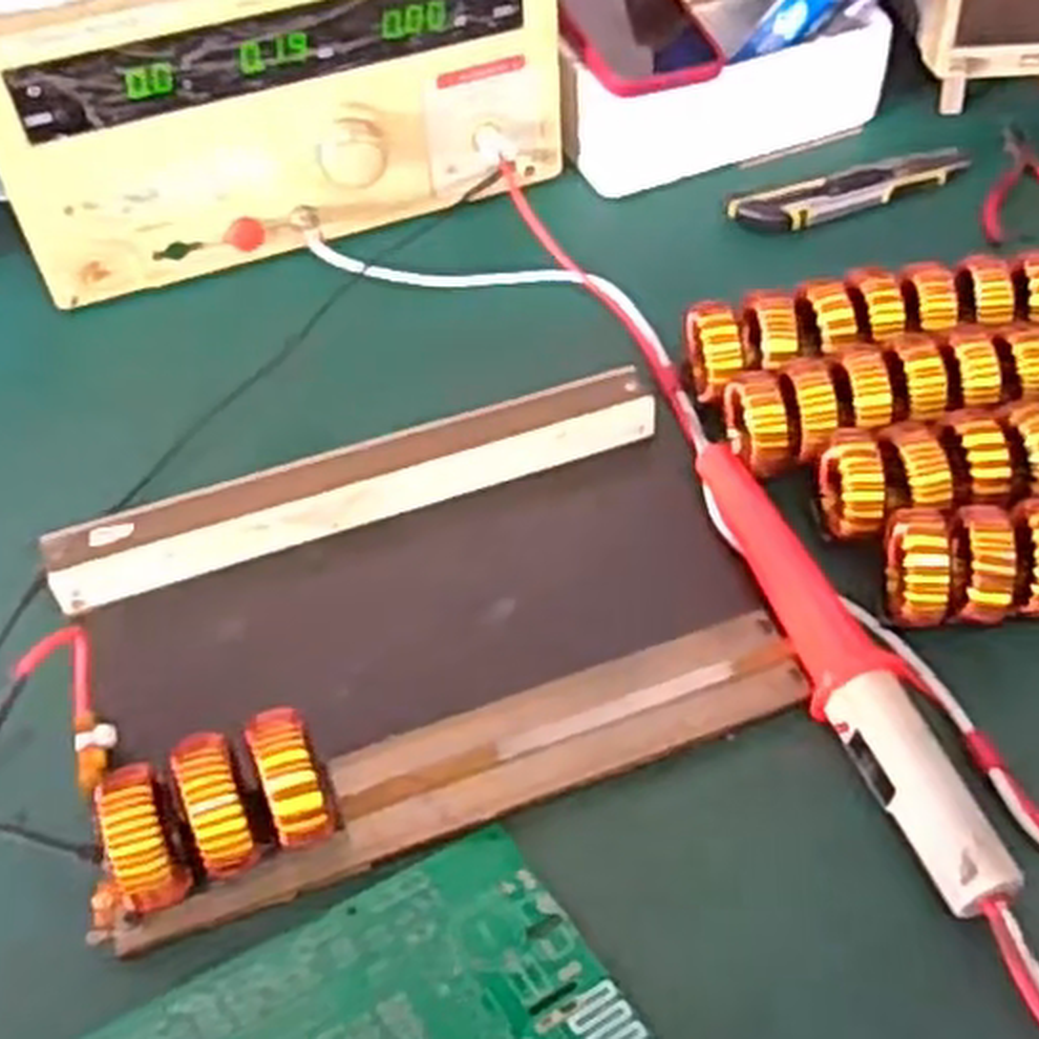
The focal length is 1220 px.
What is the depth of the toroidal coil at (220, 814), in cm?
46.7
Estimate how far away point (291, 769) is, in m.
0.46
